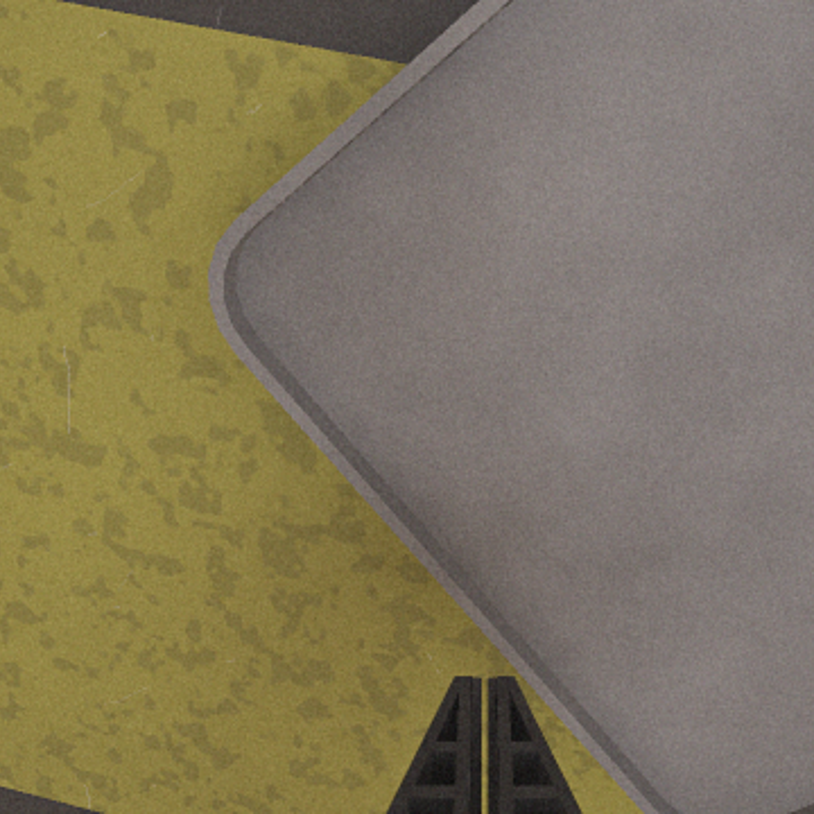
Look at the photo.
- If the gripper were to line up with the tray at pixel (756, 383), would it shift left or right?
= right
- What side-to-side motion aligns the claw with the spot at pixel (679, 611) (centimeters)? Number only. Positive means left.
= -5.4
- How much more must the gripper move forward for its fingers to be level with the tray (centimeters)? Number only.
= 10.3
